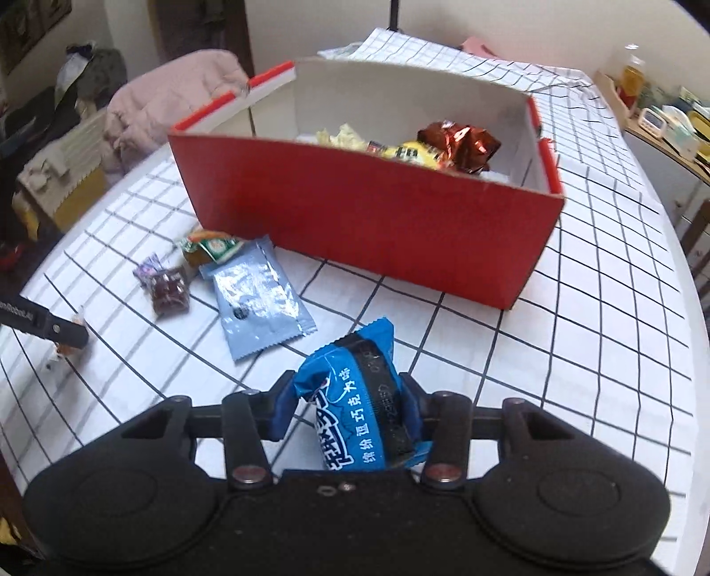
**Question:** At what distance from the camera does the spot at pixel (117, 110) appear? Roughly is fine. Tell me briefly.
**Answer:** Somewhere near 76cm.

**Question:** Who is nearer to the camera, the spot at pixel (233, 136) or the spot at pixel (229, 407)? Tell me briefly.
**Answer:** The nearer one is the spot at pixel (229, 407).

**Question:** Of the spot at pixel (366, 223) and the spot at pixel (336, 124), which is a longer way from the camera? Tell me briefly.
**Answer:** The more distant is the spot at pixel (336, 124).

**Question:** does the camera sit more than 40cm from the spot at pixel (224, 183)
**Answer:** no

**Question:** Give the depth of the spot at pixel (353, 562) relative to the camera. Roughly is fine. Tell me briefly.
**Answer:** Looks like 4cm.

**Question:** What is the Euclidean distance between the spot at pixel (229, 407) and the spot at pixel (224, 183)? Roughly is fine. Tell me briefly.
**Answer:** It comes to 20cm.

